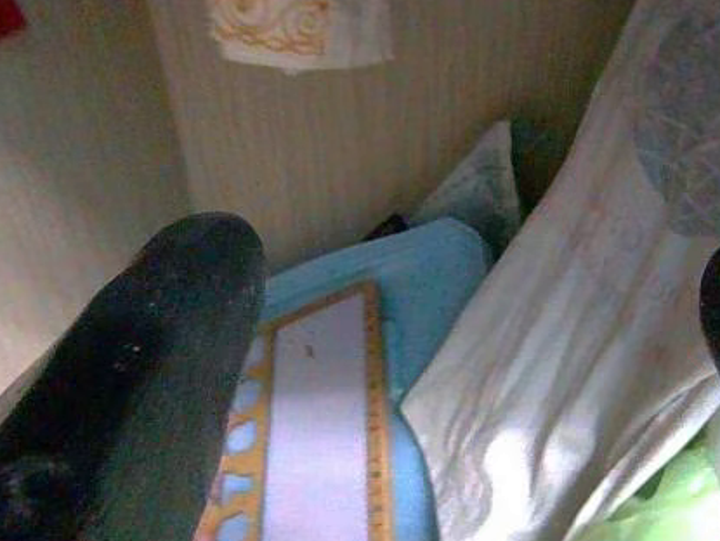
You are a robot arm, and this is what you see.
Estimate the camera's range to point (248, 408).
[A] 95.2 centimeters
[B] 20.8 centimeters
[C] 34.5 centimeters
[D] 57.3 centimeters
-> [D]
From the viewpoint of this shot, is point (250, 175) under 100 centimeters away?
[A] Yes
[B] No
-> [A]
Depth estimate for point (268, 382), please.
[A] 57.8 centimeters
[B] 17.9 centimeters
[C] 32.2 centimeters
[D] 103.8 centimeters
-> [A]
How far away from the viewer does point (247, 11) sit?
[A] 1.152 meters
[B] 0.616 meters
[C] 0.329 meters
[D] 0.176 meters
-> [C]
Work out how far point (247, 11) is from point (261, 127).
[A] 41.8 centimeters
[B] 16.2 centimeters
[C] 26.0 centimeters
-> [C]
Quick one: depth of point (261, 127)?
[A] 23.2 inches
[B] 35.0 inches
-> [A]
